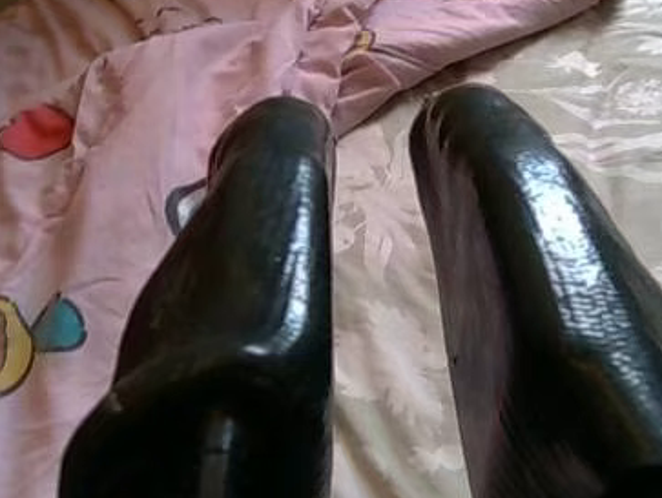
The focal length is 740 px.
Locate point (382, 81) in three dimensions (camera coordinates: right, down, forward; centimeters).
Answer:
(4.5, -15.3, 65.3)

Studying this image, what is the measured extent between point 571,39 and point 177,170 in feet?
1.465

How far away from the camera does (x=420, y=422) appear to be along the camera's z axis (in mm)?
449

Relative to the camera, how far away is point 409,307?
510 millimetres

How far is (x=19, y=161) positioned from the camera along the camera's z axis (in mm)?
561

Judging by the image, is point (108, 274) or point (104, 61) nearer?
point (108, 274)

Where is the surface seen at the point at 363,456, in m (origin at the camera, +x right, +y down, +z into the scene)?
(0.019, 0.121, 0.434)

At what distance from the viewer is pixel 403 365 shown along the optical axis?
1.567 ft

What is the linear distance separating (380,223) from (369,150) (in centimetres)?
9.0

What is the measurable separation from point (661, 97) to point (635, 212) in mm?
169

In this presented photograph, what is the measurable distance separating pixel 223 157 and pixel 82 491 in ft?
0.133

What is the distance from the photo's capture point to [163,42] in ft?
2.062

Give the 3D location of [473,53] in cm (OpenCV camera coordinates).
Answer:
(14.0, -19.4, 70.6)

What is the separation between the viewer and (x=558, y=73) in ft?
2.305

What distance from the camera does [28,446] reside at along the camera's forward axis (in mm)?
426

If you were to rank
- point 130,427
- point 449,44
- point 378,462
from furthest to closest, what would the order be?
point 449,44 > point 378,462 > point 130,427

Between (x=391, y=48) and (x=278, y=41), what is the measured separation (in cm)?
10.5

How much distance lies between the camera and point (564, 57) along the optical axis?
721 millimetres

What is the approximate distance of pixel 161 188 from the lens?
0.536m

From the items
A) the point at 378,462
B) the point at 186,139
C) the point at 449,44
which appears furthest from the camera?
the point at 449,44

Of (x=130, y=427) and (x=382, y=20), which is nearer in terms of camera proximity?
(x=130, y=427)

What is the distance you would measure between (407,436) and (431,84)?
0.372m

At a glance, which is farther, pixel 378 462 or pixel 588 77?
pixel 588 77
